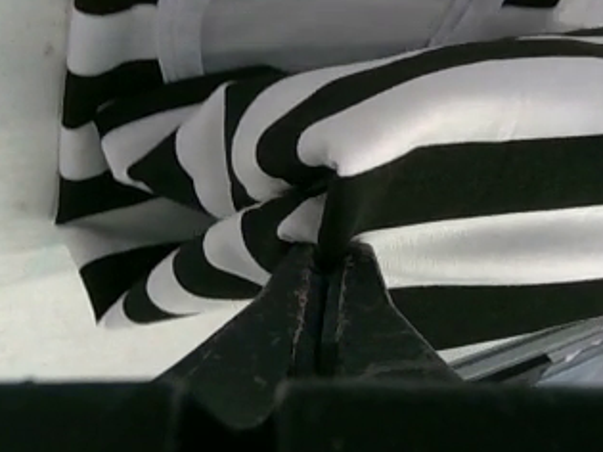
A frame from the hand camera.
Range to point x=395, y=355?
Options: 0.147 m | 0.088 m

0.088 m

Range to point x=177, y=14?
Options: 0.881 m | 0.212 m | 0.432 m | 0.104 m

0.212 m

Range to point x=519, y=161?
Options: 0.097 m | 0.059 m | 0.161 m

0.161 m

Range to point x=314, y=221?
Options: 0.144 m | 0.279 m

0.144 m

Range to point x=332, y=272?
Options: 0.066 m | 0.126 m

0.126 m

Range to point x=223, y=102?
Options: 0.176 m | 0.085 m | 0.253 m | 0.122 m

0.176 m

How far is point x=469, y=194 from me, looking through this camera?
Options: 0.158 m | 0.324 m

0.158 m

